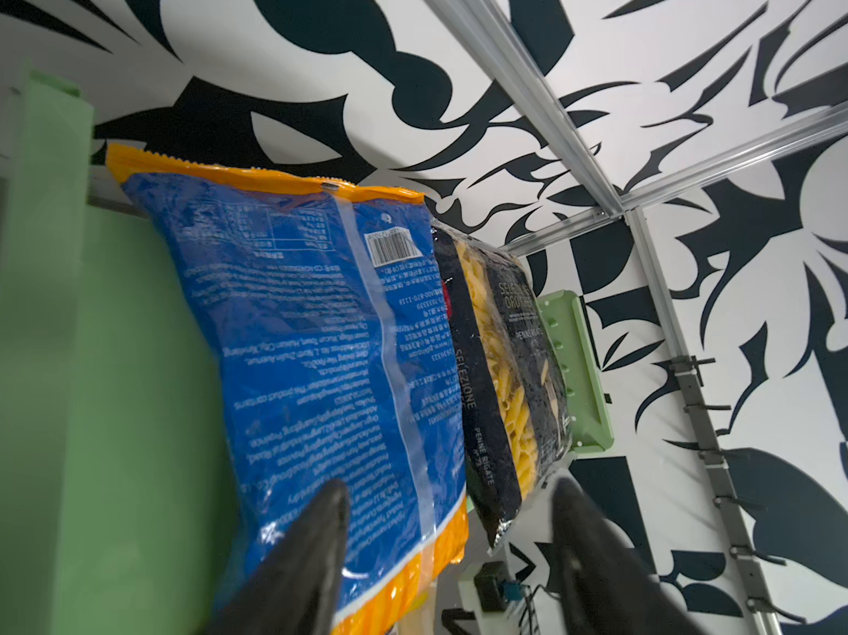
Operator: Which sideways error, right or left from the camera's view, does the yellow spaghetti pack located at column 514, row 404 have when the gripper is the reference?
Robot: Right.
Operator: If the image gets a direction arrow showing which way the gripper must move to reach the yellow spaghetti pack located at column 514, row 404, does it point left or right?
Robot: Right.
